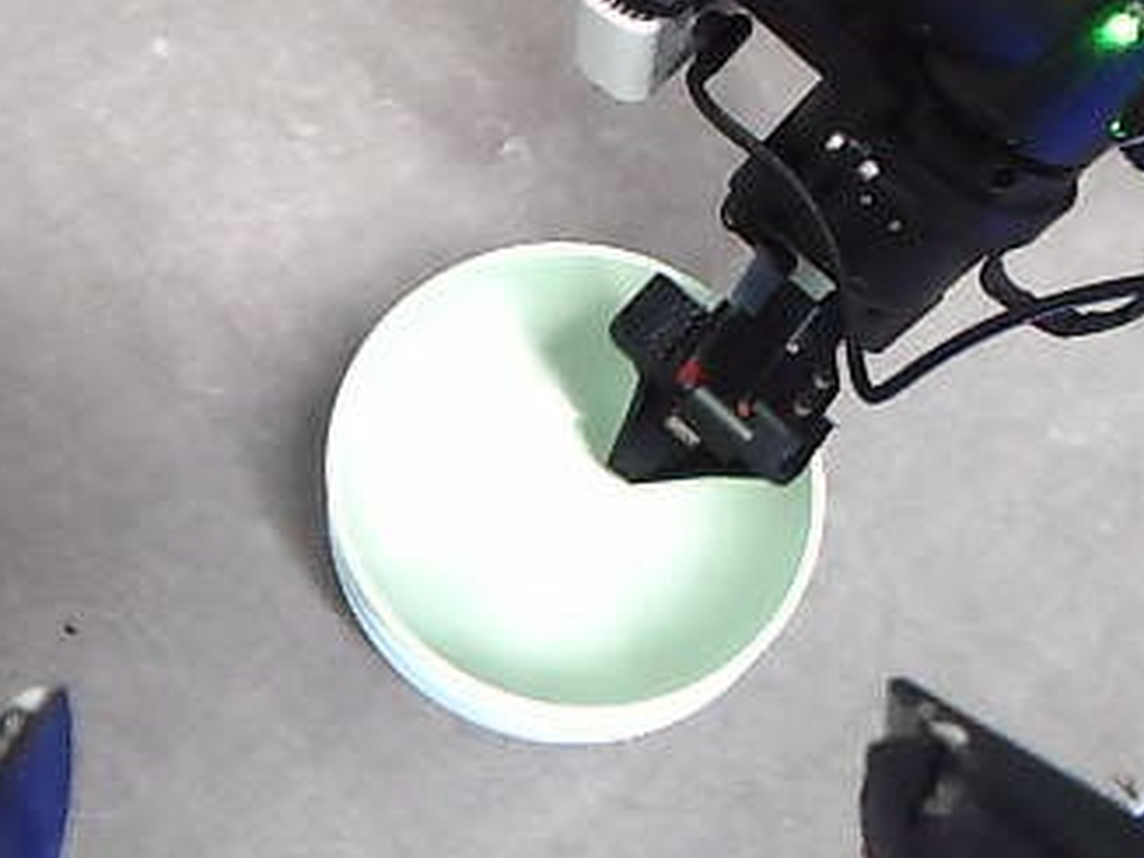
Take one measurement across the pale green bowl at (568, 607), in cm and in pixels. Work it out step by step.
Actual size: about 14.8 cm
Edge pixels: (402, 299), (706, 702)
Apparent size = sqrt((706 - 402)^2 + (702 - 299)^2) = 505 px
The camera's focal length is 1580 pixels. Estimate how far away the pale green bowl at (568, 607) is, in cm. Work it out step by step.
Depth = focal length * actual size / apparent size = 1580 * 14.8 / 505 = 46.3 cm
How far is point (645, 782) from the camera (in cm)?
48.3
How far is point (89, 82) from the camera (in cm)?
56.9
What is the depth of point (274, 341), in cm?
53.3
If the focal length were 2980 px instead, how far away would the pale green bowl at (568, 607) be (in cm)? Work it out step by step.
Depth = focal length * actual size / apparent size = 2980 * 14.8 / 505 = 87.3 cm
